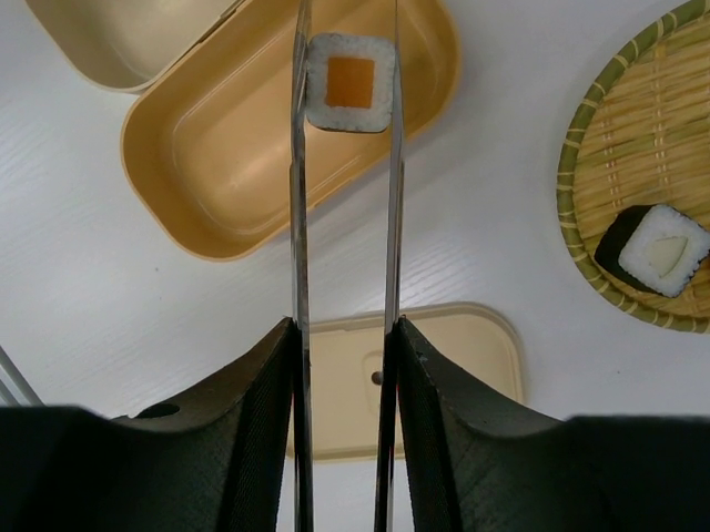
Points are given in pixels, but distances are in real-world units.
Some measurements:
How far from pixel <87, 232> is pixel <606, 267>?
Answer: 33.4 centimeters
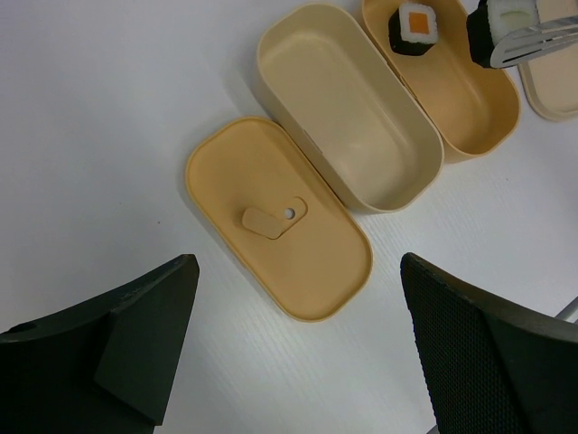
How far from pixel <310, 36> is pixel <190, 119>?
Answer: 13.7 centimeters
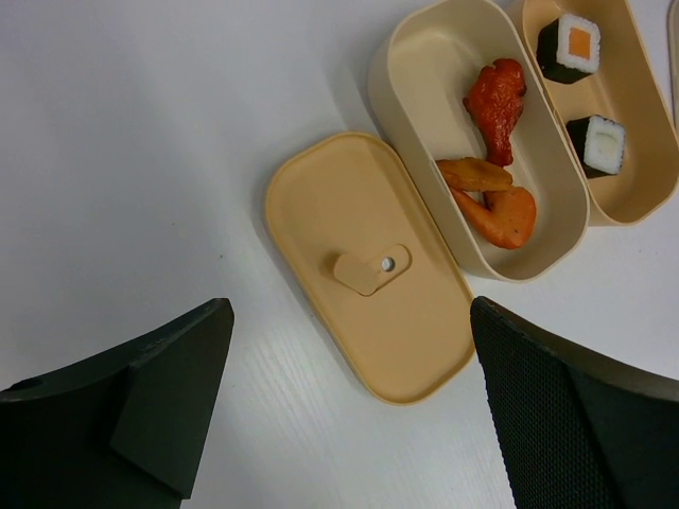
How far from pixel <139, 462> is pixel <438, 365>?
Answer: 23.9 centimeters
